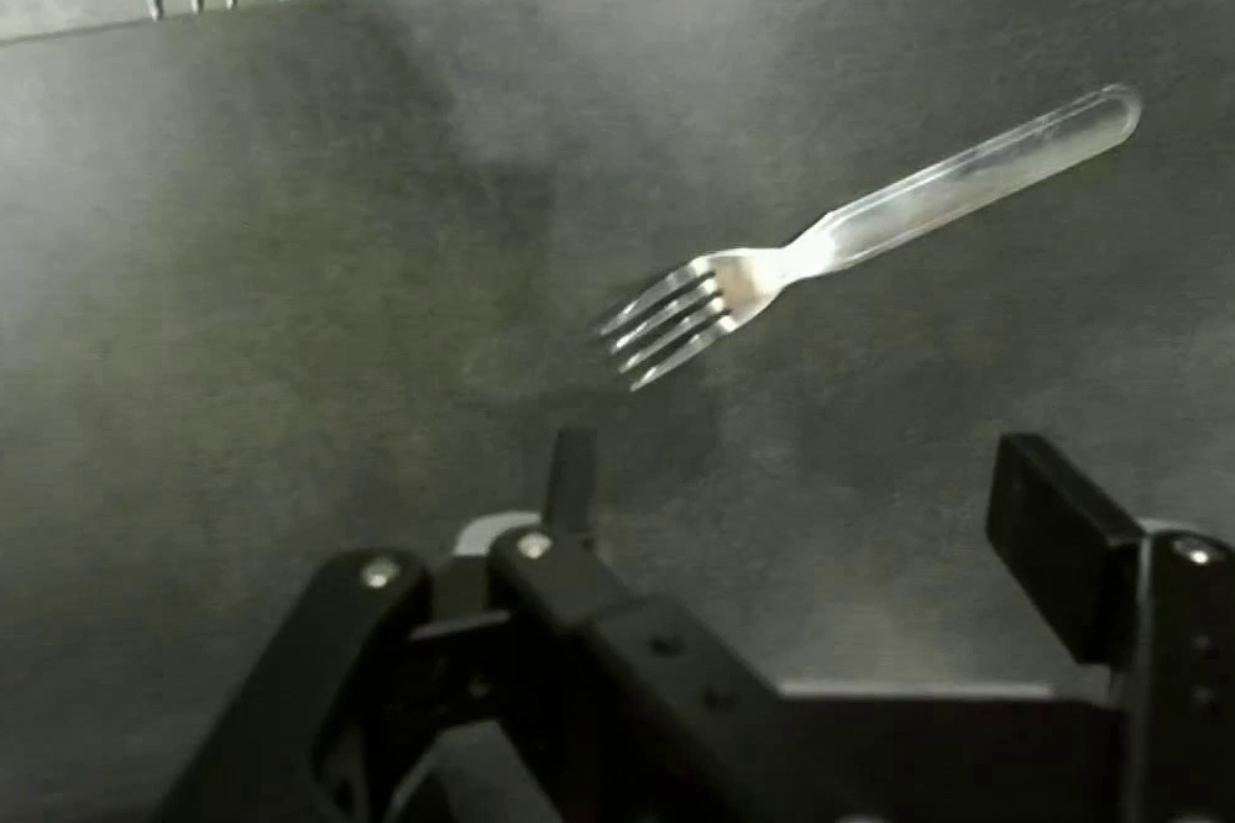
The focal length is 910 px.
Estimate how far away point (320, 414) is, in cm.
25.9
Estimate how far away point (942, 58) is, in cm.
25.6
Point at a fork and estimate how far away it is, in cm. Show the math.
Location: (872, 226)
Edge pixels: (608, 354), (1130, 88)
Size in pixels = √((1130 − 608)² + (354 − 88)²) = 586 px
Real size ≈ 17.5 cm
Distance = focal length × real size / size in pixels = 910 × 17.5 / 586 = 27.2 cm
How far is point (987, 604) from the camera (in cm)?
33.5
